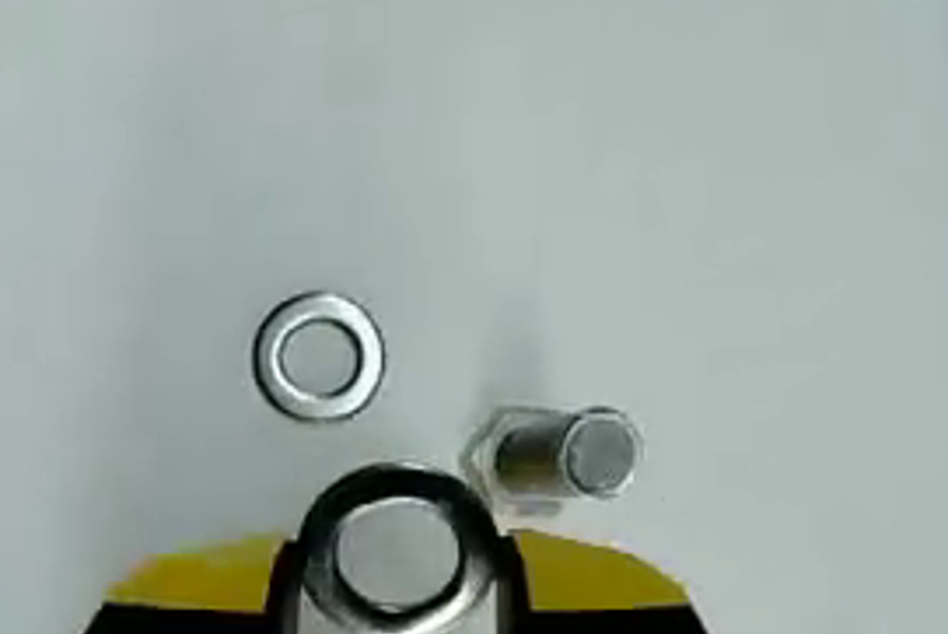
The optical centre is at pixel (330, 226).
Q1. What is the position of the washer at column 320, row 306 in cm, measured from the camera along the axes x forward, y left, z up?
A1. (20.9, 1.4, -2.6)

